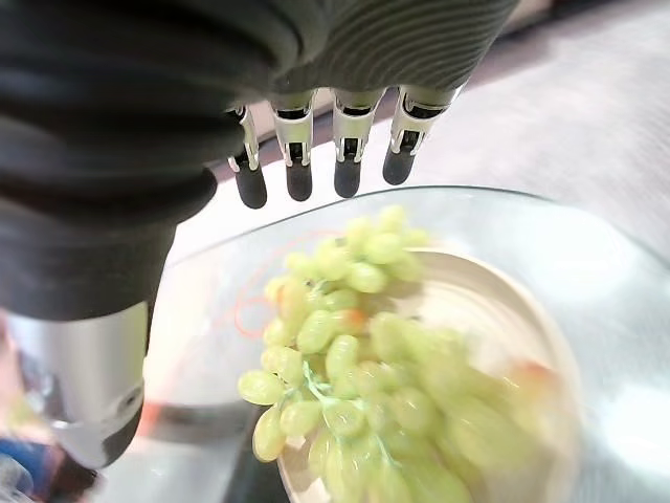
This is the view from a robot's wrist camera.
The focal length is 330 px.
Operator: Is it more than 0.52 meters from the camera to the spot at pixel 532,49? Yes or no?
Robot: Yes
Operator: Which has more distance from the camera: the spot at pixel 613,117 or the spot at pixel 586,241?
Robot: The spot at pixel 613,117
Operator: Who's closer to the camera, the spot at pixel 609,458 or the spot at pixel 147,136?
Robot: The spot at pixel 147,136
